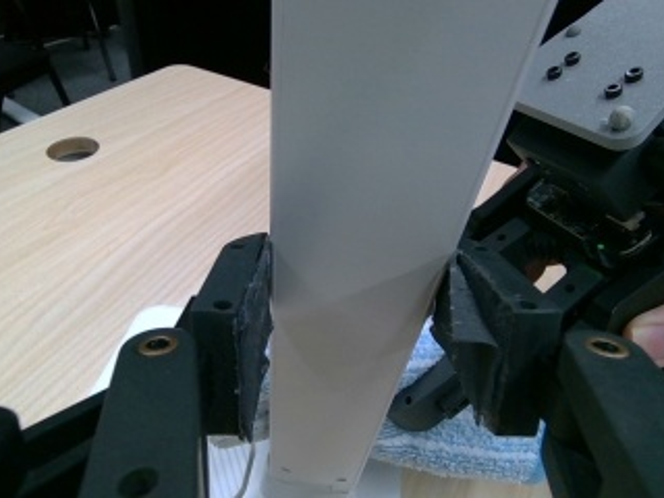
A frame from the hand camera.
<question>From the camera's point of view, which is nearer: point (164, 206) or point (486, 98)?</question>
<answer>point (486, 98)</answer>
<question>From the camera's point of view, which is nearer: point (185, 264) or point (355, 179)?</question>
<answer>point (355, 179)</answer>
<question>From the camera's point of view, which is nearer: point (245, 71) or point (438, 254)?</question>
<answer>point (438, 254)</answer>
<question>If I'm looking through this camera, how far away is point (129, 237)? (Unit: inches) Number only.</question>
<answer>14.0</answer>
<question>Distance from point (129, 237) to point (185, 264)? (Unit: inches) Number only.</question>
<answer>2.3</answer>
